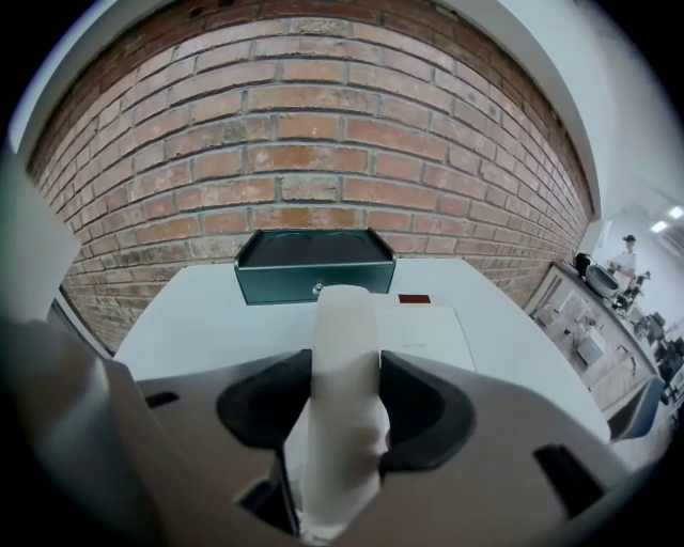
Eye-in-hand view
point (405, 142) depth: 26.9 cm
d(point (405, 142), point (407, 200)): 12.6 cm
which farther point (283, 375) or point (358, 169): Point (358, 169)
